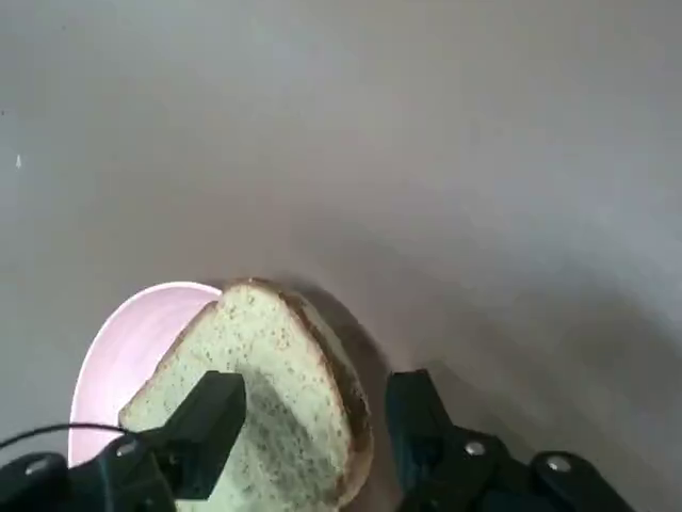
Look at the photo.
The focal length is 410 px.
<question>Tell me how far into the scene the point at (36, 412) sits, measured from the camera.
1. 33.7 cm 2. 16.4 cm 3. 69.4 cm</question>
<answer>1. 33.7 cm</answer>
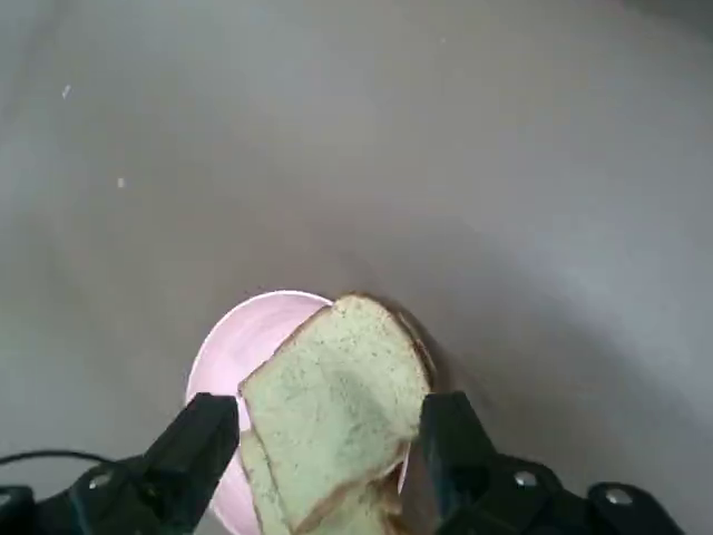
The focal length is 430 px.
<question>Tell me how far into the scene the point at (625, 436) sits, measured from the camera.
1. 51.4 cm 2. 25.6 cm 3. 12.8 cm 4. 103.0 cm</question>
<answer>2. 25.6 cm</answer>
